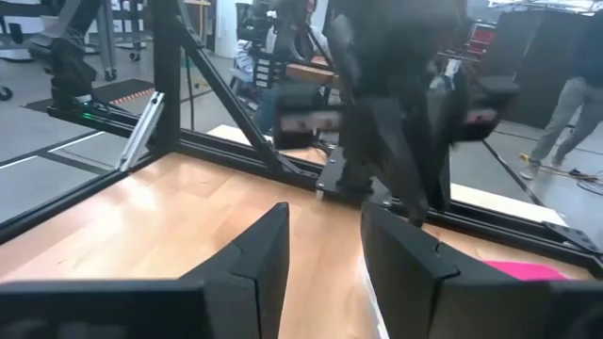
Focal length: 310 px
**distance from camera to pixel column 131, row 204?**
41.8cm

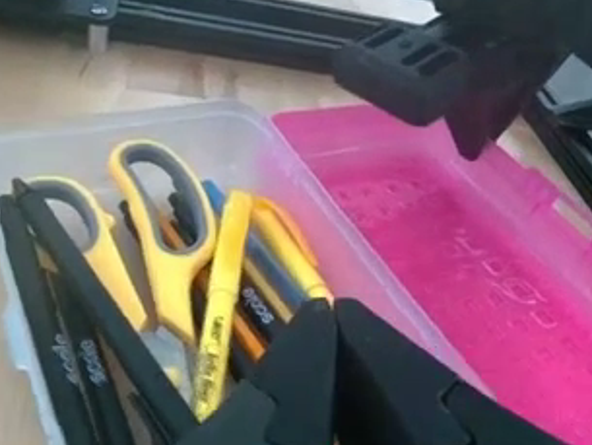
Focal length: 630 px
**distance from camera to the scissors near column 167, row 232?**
25.9cm

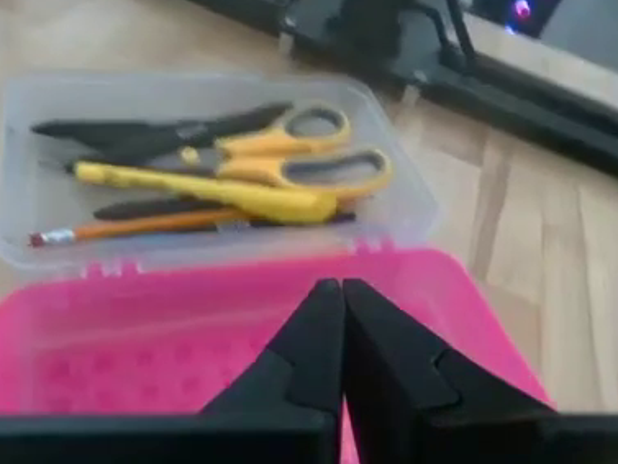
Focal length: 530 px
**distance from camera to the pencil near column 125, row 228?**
27.3cm

